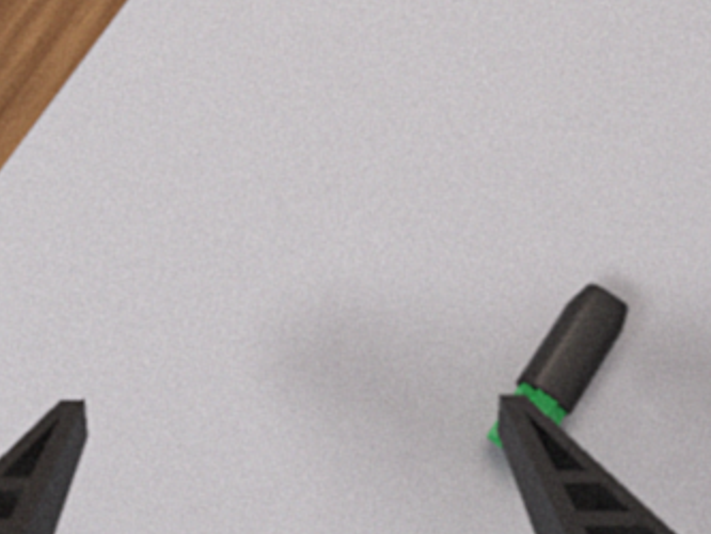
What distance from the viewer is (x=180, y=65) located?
25.1 centimetres

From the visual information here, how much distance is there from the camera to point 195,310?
23.2 centimetres

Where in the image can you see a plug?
(571, 353)

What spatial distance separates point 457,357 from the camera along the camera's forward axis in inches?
9.25

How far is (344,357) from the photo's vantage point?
0.762ft

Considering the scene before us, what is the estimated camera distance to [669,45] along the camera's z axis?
267mm

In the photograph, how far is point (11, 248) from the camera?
0.761 ft

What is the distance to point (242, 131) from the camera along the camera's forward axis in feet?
0.811

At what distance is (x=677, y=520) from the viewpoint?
229 millimetres
